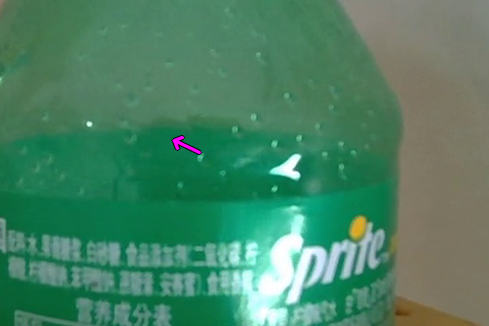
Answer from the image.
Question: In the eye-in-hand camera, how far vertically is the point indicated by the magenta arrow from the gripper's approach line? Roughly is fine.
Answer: up 5 centimeters

